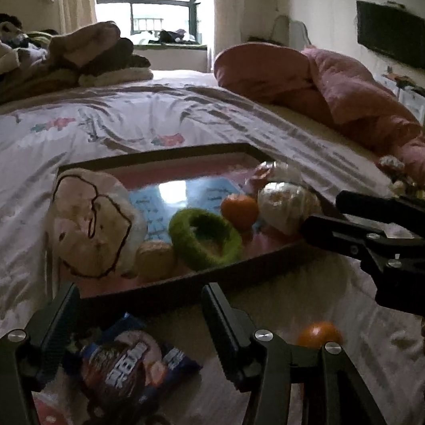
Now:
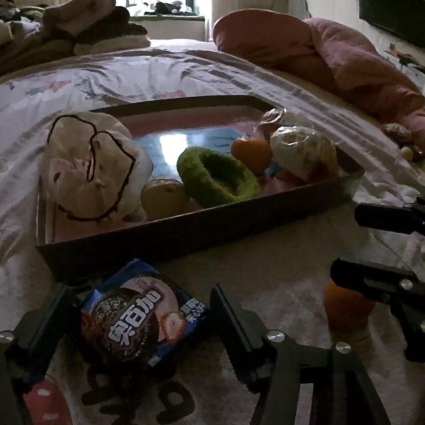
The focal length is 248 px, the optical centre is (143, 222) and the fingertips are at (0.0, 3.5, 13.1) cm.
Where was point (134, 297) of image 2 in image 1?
[125, 349]
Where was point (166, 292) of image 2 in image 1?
[151, 344]
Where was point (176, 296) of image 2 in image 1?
[159, 347]
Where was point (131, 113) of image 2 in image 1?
[131, 162]
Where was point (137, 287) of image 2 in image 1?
[128, 339]
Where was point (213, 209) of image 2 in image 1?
[196, 275]
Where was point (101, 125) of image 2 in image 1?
[102, 186]
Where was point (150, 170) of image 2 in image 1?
[145, 229]
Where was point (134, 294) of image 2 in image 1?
[126, 346]
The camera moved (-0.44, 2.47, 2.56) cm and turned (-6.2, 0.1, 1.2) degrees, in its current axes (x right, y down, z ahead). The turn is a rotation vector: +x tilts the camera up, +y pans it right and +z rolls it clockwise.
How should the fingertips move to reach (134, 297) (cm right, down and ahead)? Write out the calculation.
Match in image 1: (125, 349)
Lens distortion: too large to triangulate
Estimated depth ≈ 11.3 cm
Right of the camera = (x − centre x) × depth / focal length = (134 − 143) × 11.3 / 248 = -0.4 cm
Down from the camera = (y − centre y) × depth / focal length = (297 − 222) × 11.3 / 248 = 3.4 cm
From the fingertips = (right, down, depth) − fingertips = (-0.4, 3.4, 11.3) − (0.0, 3.5, 13.1) = (-0.4, -0.1, -1.8) cm
Is that point where the fingertips would close? yes
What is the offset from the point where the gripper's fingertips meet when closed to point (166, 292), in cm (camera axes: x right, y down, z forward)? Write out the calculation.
Match in image 1: (151, 344)
Lens distortion: too large to triangulate
Estimated depth ≈ 11.7 cm
Right of the camera = (x − centre x) × depth / focal length = (166 − 143) × 11.7 / 248 = 1.1 cm
Down from the camera = (y − centre y) × depth / focal length = (292 − 222) × 11.7 / 248 = 3.3 cm
From the fingertips = (right, down, depth) − fingertips = (1.1, 3.3, 11.7) − (0.0, 3.5, 13.1) = (1.1, -0.2, -1.4) cm
Is that point where the fingertips would close? yes
